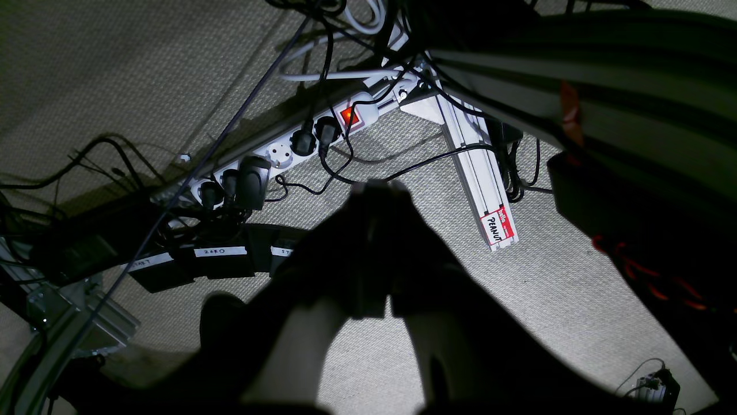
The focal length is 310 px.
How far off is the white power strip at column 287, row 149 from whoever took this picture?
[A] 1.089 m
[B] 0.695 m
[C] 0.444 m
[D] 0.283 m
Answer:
C
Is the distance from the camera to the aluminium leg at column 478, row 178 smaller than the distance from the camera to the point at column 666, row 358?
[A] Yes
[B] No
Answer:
A
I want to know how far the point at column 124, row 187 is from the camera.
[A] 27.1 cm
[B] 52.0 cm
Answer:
B
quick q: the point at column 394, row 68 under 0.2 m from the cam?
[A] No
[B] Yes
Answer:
A
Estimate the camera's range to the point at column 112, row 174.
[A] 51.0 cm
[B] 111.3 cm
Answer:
A
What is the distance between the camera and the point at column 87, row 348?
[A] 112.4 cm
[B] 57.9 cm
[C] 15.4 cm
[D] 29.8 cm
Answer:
B
